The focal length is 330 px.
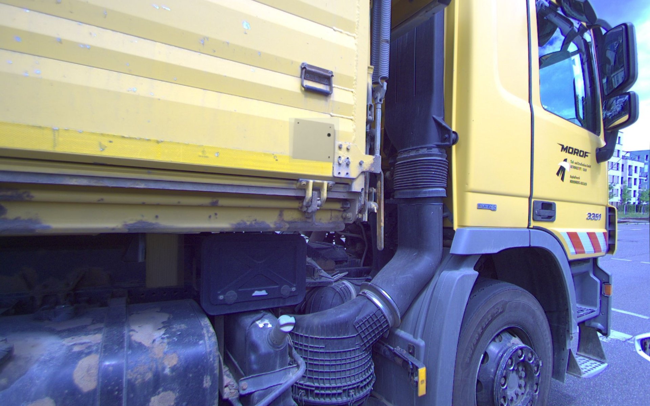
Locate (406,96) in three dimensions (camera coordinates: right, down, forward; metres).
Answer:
(0.43, -0.57, 1.81)

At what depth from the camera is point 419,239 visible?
8.10 ft

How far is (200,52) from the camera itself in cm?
105

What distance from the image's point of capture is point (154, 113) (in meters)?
1.24

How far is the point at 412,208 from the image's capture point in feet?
5.60

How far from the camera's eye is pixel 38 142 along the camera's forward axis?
1013mm

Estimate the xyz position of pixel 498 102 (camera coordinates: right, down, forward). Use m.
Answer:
(0.84, -0.49, 1.64)

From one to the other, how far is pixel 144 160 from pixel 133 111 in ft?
0.56

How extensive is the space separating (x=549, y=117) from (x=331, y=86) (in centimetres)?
158

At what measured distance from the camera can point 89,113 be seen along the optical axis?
112 cm

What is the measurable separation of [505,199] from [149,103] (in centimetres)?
169

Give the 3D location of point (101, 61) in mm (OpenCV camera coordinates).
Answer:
(-777, -478, 1146)

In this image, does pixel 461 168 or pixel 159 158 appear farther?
pixel 461 168

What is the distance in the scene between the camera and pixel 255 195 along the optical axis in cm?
117

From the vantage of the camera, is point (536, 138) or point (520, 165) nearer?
point (520, 165)

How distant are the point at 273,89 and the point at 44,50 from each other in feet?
2.32

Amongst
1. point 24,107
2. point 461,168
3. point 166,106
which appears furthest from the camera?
point 461,168

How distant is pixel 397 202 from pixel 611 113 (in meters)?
1.63

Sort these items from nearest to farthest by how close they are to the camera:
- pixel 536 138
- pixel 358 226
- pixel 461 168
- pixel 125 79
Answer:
pixel 125 79
pixel 461 168
pixel 536 138
pixel 358 226

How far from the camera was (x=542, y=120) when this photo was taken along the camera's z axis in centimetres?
202

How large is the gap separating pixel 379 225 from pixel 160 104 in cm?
140

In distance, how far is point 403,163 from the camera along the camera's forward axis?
1.71 metres

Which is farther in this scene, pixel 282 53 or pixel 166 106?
pixel 166 106
